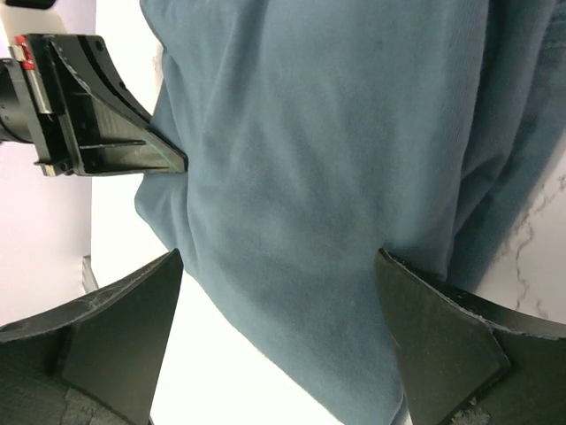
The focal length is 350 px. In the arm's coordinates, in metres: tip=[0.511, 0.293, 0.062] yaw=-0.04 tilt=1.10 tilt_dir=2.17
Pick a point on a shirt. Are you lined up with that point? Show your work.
Shirt: at (337, 133)
Where the gripper would land if lowered straight down: (315, 254)
Offset right in the picture ≈ 0.013 m
Offset up in the picture ≈ 0.056 m
Picture right, in the arm's axes = (cos(yaw), sin(yaw)) = (cos(-0.04), sin(-0.04)) = (0.999, -0.040)
Picture up, in the arm's axes = (-sin(yaw), cos(yaw)) = (0.040, 0.999)
Move = offset right × picture right + offset up × picture up = 0.013 × (0.999, -0.040) + 0.056 × (0.040, 0.999) = (0.015, 0.055) m
Goal = tip + move = (0.511, 0.293) + (0.015, 0.055) = (0.526, 0.348) m
Length of the move = √(0.015² + 0.055²) = 0.057 m
Lined up (within 0.02 m)? 0.057 ≥ 0.02, so no
